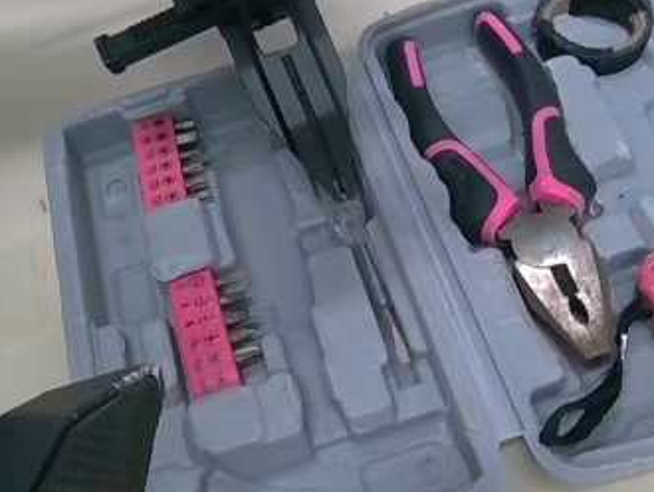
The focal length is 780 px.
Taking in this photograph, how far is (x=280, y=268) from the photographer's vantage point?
0.27 m

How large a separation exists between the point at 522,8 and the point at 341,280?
0.477ft

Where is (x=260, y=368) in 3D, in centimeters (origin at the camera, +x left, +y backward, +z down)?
(2.1, -25.0, 3.9)

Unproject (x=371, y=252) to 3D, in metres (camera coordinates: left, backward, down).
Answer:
(-0.015, -0.264, 0.003)

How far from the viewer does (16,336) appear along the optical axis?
28.2 cm

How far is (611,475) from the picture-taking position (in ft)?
0.68

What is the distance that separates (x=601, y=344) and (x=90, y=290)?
0.17m

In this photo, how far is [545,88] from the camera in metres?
0.29

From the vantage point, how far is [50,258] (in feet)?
0.98

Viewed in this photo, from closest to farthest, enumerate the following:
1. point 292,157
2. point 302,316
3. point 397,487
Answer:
point 397,487
point 302,316
point 292,157

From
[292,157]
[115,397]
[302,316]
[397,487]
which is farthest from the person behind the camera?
[292,157]

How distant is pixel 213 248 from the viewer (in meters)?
0.27

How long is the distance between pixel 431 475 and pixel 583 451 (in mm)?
45

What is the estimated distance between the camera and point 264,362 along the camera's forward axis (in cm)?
25.1

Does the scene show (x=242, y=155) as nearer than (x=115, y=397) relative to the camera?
No

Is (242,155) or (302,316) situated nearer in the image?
(302,316)

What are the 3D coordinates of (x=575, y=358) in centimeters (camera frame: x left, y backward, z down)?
(-7.6, -23.4, 3.4)

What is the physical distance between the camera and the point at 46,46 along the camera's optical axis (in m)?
0.37

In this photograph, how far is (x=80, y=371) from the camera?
0.25m

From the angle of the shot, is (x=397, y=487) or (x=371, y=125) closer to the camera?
(x=397, y=487)

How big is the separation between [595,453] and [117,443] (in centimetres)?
16.7

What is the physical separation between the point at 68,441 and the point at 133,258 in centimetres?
21.4

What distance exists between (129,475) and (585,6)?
29.4 cm
